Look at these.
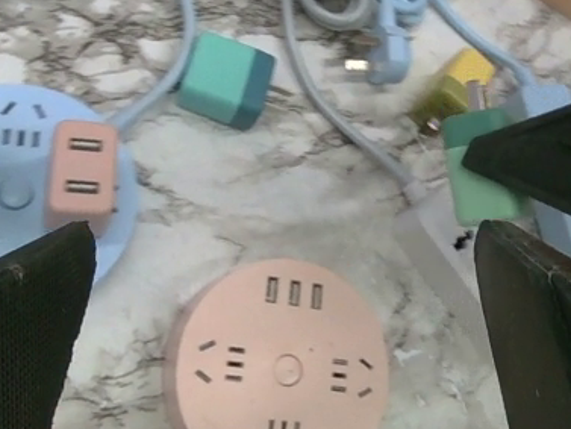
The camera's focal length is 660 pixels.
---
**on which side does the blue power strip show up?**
Left

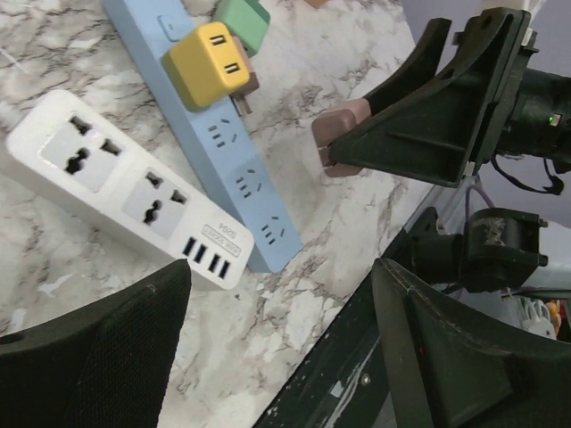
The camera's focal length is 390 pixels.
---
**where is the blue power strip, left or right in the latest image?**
Left

